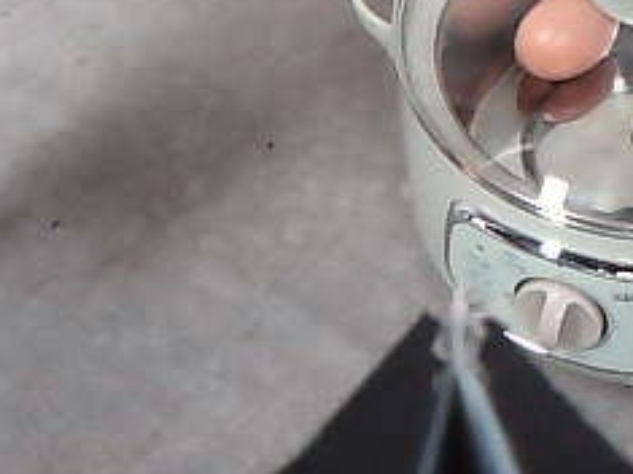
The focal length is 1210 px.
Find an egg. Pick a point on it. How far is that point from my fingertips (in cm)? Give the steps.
Where the fingertips would meet: pixel (468, 341), depth ≈ 13.4 cm
Egg: pixel (564, 36), depth ≈ 60.7 cm
Forward = object depth − fingertip depth = 60.7 − 13.4 = 47.3 cm
Right of the fingertips ≈ 4.8 cm
Down from the fingertips ≈ -6.1 cm
Total distance = √(forward² + right² + down²) = √(47.3² + 4.8² + (-6.1)²) = 47.9 cm
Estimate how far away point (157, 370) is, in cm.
59.3
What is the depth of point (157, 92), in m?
0.71
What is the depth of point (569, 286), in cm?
48.4
